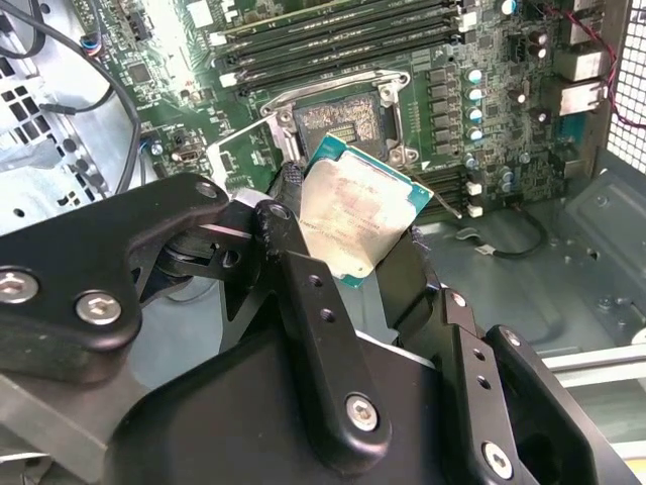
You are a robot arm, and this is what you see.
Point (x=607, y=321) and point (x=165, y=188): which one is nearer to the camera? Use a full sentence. In the depth comparison of point (x=607, y=321) and point (x=165, y=188), the closer one is point (x=165, y=188).
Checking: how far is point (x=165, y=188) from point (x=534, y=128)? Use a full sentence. The distance separating point (x=165, y=188) and point (x=534, y=128) is roughly 27.4cm.
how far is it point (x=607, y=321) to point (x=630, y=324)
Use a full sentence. Point (x=607, y=321) and point (x=630, y=324) are 1.3cm apart.
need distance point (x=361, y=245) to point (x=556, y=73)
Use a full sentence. The vector from point (x=361, y=245) to point (x=556, y=73) has a length of 20.2cm.
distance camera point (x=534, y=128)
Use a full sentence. From where the picture was taken, point (x=534, y=128) is about 28.3cm away.
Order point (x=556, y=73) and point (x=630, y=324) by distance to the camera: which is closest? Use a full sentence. Between point (x=556, y=73) and point (x=630, y=324), the lens is nearest to point (x=630, y=324).
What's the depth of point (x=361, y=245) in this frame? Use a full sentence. Seen from the camera, point (x=361, y=245) lies at a depth of 15.2cm.
